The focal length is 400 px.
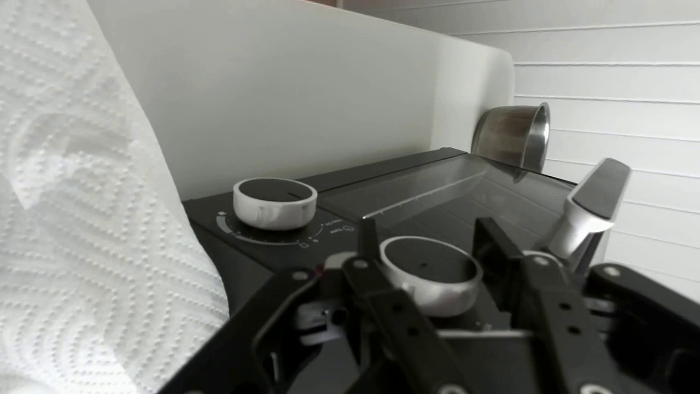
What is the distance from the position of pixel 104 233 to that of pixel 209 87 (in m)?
0.12

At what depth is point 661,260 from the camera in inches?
34.21

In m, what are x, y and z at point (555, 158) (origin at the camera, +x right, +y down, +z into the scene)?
(0.488, -0.100, 0.965)

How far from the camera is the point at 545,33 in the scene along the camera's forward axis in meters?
0.92

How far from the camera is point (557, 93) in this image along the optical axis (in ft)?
3.05

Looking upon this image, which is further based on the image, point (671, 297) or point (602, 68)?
point (602, 68)

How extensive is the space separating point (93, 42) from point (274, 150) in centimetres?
14.9

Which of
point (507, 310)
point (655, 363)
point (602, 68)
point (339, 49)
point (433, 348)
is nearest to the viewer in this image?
point (433, 348)

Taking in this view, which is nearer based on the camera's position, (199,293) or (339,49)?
(199,293)

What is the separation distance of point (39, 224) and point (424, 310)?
0.504 ft

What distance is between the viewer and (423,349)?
3.19 inches

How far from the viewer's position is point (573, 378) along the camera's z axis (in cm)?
7.2

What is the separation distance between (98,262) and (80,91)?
67mm

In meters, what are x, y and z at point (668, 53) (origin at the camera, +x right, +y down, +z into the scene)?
(0.620, -0.287, 0.791)

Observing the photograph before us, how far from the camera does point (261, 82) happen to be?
0.27 metres

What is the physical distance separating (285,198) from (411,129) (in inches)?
11.11

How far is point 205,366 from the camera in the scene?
8.4cm

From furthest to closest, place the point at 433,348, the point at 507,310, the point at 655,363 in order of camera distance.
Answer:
the point at 507,310 > the point at 655,363 > the point at 433,348

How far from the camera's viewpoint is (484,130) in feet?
1.99

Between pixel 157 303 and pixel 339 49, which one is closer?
pixel 157 303

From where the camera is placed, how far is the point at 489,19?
987 millimetres

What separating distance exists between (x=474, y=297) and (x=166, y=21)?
20.5 cm

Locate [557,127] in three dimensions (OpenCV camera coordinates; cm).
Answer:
(48.2, -17.0, 94.5)
